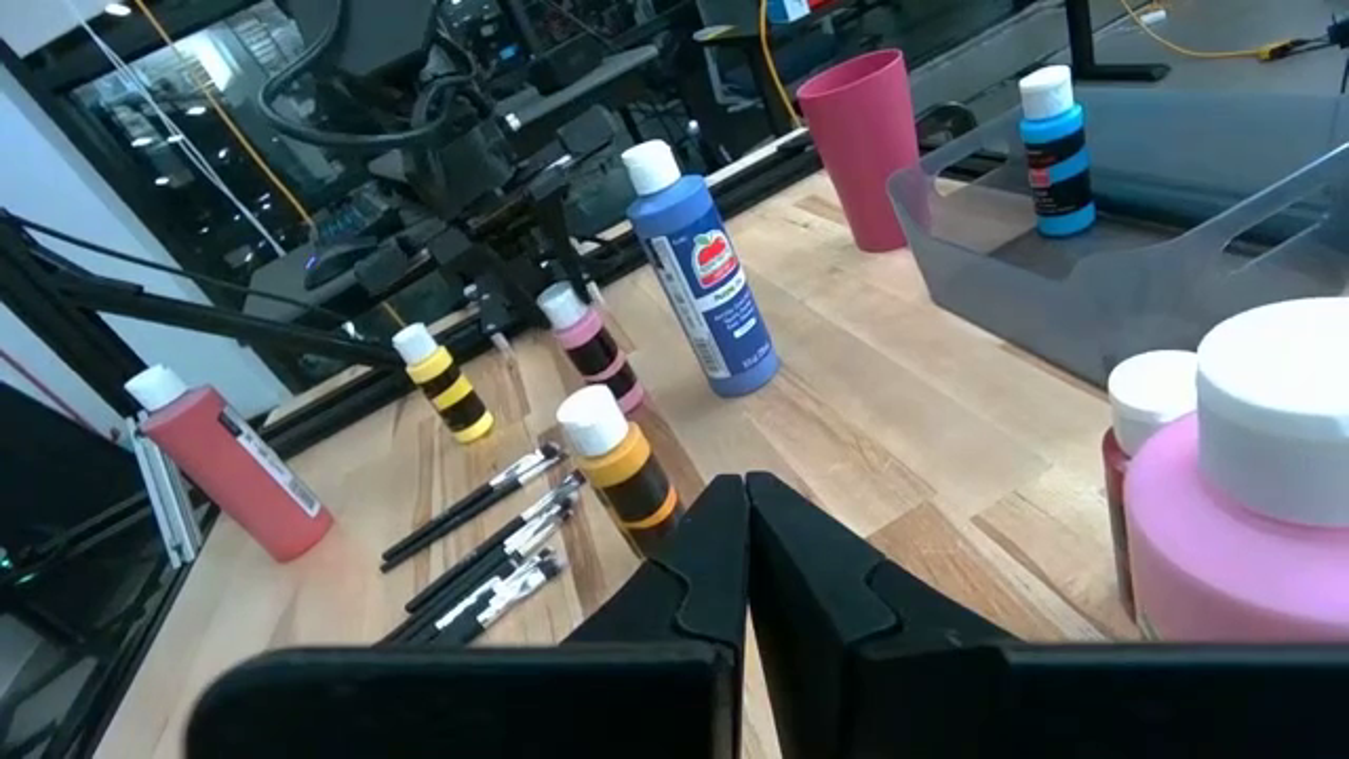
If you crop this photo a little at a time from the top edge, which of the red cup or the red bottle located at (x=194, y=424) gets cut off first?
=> The red cup.
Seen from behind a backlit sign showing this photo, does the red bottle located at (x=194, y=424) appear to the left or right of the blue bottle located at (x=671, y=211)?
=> Right.
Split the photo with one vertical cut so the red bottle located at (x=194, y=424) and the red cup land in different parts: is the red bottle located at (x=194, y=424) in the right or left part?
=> Left.
